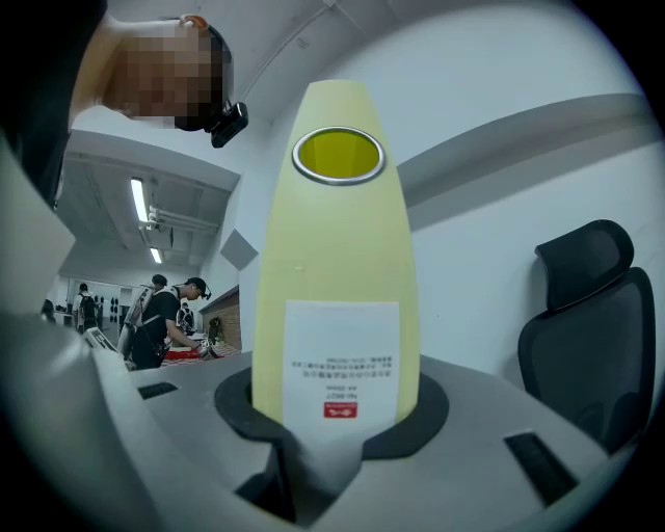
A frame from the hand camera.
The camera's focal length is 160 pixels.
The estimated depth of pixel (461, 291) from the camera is 38 cm.
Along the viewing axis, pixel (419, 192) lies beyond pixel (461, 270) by 10 cm.
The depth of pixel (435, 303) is 43 cm.
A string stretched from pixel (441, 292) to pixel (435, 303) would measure 4 cm.
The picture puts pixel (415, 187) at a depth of 49 cm.
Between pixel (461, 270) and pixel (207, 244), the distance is 474 cm.
